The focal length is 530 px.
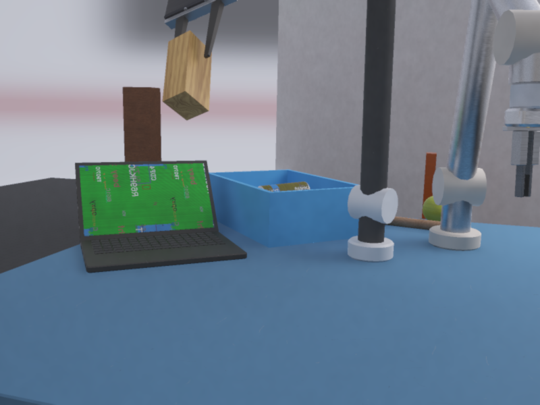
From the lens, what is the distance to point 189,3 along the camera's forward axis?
69.6 centimetres

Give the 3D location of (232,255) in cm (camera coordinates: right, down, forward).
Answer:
(-7.4, 10.4, 104.8)

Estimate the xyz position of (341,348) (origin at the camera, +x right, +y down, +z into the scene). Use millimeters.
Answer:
(90, 183, 669)

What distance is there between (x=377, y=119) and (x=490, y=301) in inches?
15.23

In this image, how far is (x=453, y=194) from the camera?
114.7cm

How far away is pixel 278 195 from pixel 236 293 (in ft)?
1.080

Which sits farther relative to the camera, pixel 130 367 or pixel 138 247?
pixel 138 247

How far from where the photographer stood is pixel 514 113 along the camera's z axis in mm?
843

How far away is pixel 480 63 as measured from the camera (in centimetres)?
105.2

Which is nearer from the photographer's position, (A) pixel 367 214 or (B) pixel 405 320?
(B) pixel 405 320

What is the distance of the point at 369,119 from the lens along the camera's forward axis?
102.4 centimetres

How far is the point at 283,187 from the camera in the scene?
1318 mm

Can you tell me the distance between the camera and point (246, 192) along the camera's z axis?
123.3 centimetres

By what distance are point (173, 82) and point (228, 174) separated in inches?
33.70

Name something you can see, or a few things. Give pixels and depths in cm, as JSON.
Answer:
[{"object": "block", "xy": [187, 76], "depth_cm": 61.9}, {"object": "laptop", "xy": [148, 215], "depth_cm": 120.3}]

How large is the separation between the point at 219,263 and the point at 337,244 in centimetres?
30.1

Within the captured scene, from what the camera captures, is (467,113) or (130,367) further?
(467,113)

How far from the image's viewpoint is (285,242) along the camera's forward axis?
116.7 cm
